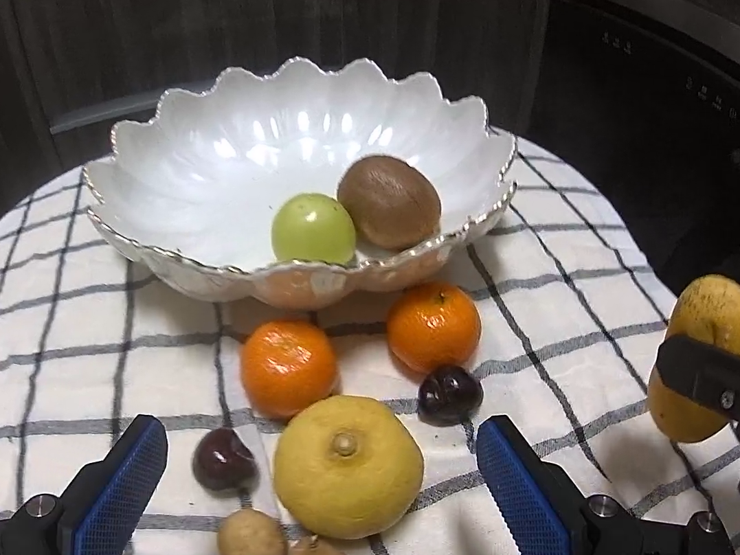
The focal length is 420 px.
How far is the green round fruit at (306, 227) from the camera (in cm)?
23.6
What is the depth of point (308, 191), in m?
0.312
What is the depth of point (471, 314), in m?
0.197
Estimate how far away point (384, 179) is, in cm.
23.6
